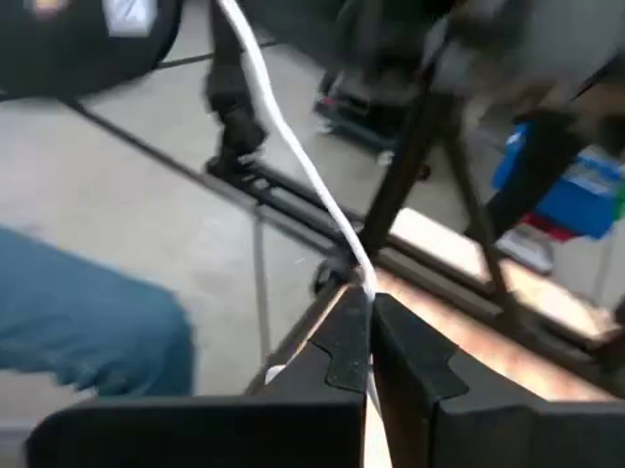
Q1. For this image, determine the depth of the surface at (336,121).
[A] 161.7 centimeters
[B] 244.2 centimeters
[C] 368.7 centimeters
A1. [B] 244.2 centimeters

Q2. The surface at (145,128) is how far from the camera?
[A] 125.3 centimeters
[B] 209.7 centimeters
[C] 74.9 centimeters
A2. [B] 209.7 centimeters

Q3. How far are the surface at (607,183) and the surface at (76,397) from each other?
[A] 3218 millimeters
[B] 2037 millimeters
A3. [B] 2037 millimeters

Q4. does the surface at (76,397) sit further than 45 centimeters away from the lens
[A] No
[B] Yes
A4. [B] Yes

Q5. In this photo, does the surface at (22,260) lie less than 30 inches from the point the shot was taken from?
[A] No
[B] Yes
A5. [B] Yes

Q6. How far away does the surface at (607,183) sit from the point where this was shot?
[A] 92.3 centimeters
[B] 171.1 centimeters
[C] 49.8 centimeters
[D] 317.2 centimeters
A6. [B] 171.1 centimeters

